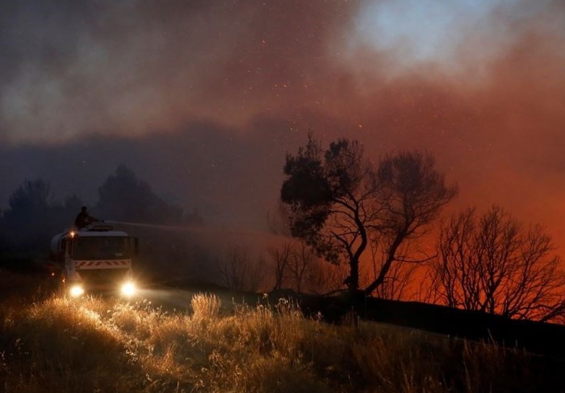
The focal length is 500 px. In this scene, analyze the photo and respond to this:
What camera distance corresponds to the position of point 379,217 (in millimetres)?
25649

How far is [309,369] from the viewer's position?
9.13 metres

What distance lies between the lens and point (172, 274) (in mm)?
55645

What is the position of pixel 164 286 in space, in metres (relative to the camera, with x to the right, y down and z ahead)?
(-7.21, 5.53, 30.77)

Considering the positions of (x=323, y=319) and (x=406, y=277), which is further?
(x=406, y=277)

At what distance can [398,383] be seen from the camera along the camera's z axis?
833 centimetres

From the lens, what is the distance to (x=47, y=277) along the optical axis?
26.5 metres

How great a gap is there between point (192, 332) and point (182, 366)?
2874 mm

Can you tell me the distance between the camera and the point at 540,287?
22.1 meters

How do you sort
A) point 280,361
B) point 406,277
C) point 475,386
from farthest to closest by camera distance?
1. point 406,277
2. point 280,361
3. point 475,386

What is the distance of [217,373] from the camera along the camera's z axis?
28.5 ft

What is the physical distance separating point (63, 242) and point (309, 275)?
2611cm

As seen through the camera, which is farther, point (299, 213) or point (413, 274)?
point (413, 274)

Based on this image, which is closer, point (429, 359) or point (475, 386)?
point (475, 386)

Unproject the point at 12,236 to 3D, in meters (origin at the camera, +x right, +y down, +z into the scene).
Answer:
(-39.06, 5.86, 72.54)

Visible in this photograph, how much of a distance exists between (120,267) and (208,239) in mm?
53602

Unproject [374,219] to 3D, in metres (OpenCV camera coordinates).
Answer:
(4.71, 1.18, 25.63)

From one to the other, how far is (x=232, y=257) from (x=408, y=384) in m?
48.6

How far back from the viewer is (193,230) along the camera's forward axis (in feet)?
258

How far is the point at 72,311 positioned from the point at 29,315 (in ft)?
4.34

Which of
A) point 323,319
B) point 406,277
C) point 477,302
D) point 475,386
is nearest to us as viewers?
point 475,386

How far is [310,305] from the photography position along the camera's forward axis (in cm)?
1825

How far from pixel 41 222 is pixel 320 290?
5568 cm
